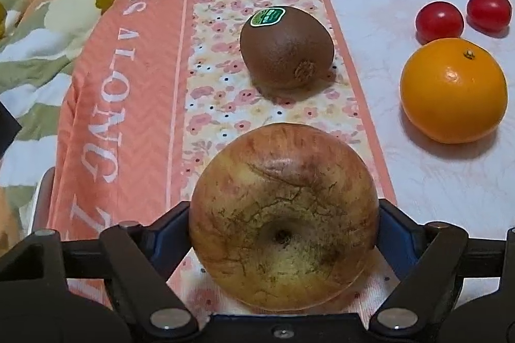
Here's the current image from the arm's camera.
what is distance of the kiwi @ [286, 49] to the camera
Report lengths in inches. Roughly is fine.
Around 8 in
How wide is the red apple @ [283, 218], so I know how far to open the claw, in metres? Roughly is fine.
Around 0.07 m
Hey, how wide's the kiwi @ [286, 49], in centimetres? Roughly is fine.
Around 5 cm
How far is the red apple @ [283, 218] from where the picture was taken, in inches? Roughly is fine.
Around 5 in
